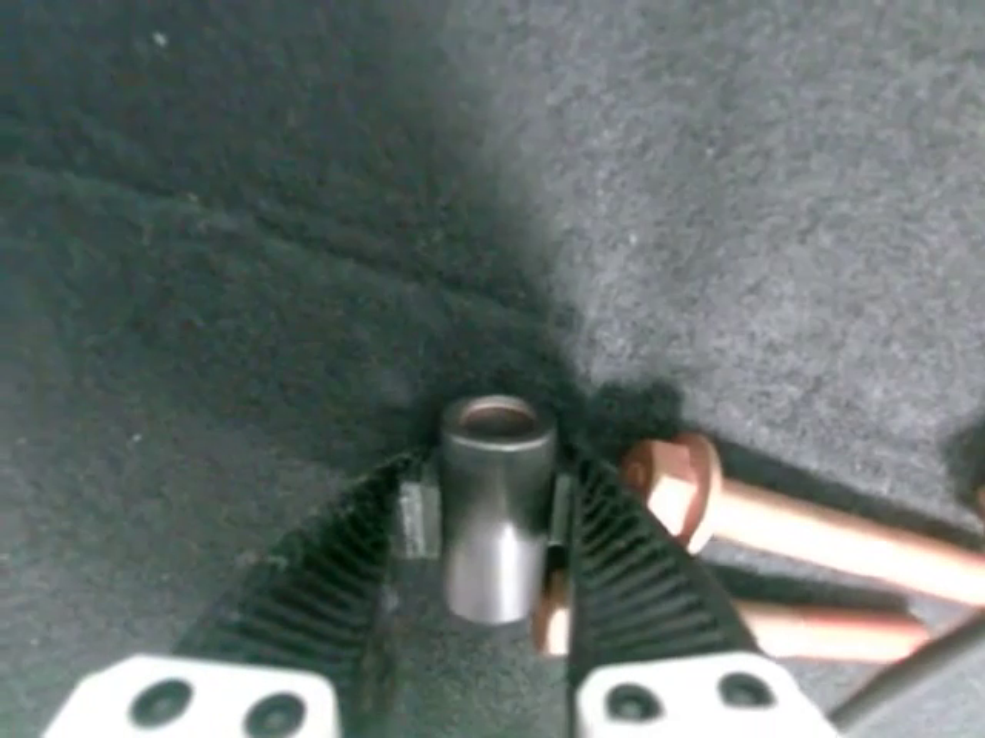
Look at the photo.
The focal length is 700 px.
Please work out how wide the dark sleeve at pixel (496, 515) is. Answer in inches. About 0.8 in across.
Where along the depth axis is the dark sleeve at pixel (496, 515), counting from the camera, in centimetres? Its depth is about 11.9 cm.
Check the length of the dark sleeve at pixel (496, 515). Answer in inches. Probably 1.7 in.
